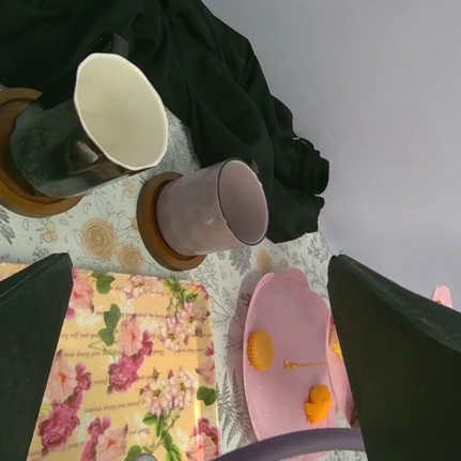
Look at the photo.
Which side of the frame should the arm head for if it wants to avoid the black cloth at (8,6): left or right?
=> Right
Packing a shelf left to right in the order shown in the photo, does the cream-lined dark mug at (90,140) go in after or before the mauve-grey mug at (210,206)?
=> Before
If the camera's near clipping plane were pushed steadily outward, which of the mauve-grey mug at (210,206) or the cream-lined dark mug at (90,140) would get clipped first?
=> The cream-lined dark mug
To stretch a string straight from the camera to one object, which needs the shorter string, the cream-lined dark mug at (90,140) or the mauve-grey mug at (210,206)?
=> The cream-lined dark mug
